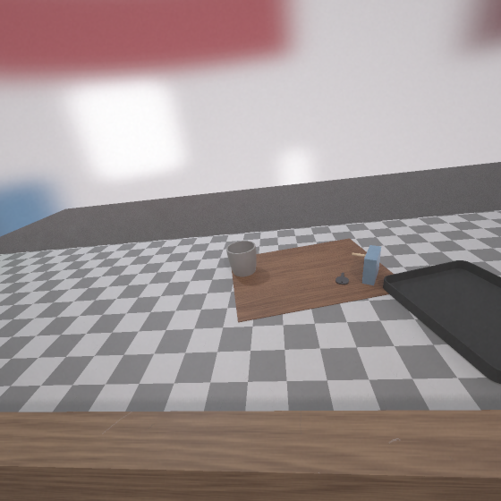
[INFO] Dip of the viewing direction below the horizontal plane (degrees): 26
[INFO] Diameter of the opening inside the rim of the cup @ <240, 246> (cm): 6.8
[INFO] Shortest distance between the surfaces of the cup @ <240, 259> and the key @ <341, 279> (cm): 19.7
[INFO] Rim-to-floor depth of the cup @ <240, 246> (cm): 6.4
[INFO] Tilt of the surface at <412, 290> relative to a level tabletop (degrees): 0
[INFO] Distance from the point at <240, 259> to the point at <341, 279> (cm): 23.9
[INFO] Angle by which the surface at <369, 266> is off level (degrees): 90
